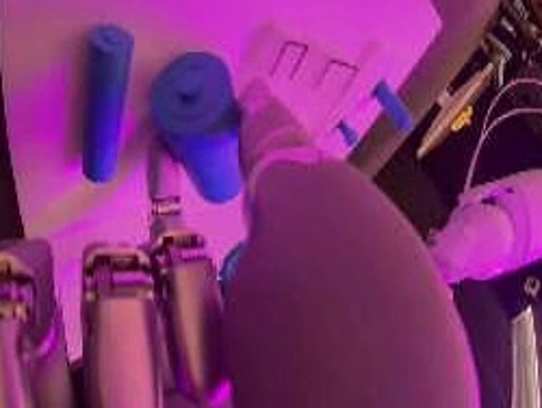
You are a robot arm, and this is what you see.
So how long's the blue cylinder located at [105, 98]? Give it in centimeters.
4.8 cm
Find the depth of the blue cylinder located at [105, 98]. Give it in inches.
3.4 in
